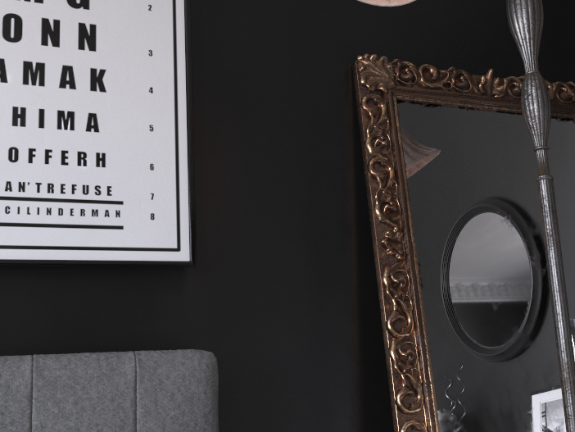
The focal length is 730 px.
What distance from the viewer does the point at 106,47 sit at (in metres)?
1.97

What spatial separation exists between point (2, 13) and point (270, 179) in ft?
2.73

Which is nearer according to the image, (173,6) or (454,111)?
(173,6)

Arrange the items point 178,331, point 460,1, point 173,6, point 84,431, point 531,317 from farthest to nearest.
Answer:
point 460,1, point 531,317, point 173,6, point 178,331, point 84,431

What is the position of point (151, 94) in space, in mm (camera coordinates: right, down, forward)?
(-371, -330, 1986)

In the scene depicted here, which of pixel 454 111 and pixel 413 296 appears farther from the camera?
pixel 454 111

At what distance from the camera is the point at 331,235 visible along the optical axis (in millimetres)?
2151

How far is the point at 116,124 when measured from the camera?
6.34 feet

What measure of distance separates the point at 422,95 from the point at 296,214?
58 centimetres

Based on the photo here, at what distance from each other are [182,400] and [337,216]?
29.1 inches

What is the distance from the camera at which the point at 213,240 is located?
201 centimetres

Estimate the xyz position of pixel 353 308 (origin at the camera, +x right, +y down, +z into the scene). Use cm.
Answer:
(19, 27, 213)

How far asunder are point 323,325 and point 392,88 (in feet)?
2.53

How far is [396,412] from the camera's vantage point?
197cm

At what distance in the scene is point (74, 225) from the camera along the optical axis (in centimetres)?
184

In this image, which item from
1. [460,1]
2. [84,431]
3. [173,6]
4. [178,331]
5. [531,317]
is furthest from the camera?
[460,1]

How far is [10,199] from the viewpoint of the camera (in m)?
1.79

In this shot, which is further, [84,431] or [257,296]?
[257,296]

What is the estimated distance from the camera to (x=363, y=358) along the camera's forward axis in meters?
2.10

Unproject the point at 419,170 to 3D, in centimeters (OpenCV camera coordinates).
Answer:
(41, -14, 225)

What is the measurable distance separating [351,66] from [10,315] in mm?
1250

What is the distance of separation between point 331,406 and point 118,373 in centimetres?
64

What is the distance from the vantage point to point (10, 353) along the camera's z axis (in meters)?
1.76
